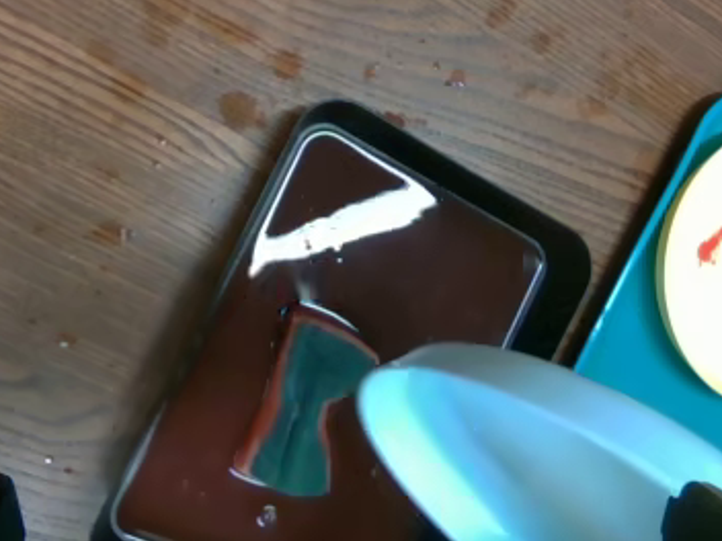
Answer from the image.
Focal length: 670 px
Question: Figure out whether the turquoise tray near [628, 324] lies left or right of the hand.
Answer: Right.

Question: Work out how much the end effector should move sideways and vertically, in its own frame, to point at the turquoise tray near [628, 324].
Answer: Right: 18.1cm, down: 14.3cm.

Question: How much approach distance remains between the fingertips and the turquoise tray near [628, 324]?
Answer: 29.9cm.

